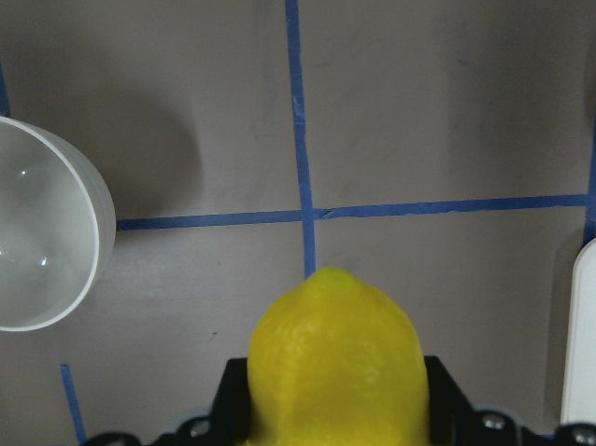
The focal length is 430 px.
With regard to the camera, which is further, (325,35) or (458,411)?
(325,35)

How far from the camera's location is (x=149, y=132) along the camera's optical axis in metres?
0.357

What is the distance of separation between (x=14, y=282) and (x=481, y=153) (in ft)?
1.384

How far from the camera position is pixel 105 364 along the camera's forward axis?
42.1 centimetres

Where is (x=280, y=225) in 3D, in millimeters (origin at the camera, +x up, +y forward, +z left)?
(-2, 374, 15)

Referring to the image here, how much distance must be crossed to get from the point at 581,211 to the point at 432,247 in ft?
0.411

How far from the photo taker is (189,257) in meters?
0.386

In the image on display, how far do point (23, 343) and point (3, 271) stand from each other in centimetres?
7.8

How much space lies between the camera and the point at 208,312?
1.311 feet

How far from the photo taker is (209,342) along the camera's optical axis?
1.341 ft

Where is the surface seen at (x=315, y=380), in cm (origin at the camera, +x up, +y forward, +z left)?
(-4.9, 13.6, -0.5)

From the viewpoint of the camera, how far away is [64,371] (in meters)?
0.425

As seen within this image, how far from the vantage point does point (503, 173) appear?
354 millimetres

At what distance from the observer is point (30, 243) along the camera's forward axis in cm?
38.7

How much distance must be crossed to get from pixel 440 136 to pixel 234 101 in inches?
6.57

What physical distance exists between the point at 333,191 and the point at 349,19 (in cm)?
13.3

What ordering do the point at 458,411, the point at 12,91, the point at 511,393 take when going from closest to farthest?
1. the point at 458,411
2. the point at 12,91
3. the point at 511,393

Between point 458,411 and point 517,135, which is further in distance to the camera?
point 517,135

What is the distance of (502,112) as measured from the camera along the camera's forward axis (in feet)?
1.118

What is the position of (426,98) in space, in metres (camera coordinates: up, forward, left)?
(0.098, 0.340, -0.101)

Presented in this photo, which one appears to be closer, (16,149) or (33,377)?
(16,149)

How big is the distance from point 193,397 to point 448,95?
360 millimetres

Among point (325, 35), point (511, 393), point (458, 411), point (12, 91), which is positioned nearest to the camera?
point (458, 411)
